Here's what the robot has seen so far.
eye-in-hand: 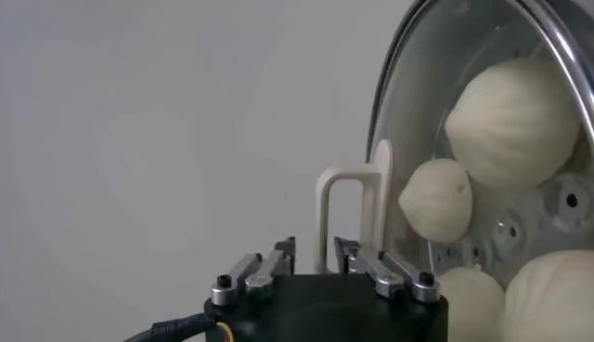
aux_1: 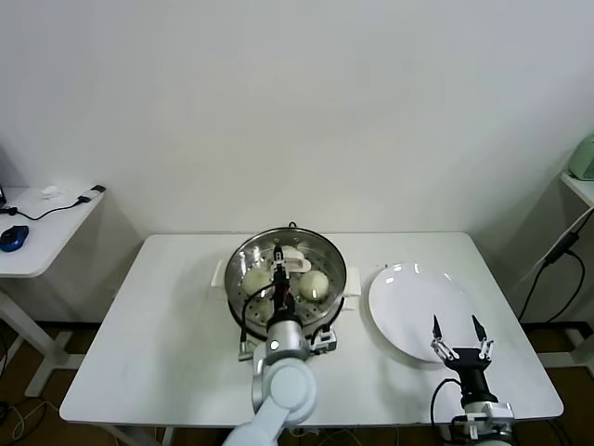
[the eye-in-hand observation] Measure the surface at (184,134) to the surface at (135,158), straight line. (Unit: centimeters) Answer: 10.1
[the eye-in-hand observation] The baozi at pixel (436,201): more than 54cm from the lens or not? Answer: Nope
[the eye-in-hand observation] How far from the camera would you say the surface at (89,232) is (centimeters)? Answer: 56.7
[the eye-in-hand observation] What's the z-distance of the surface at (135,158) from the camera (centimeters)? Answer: 53.7
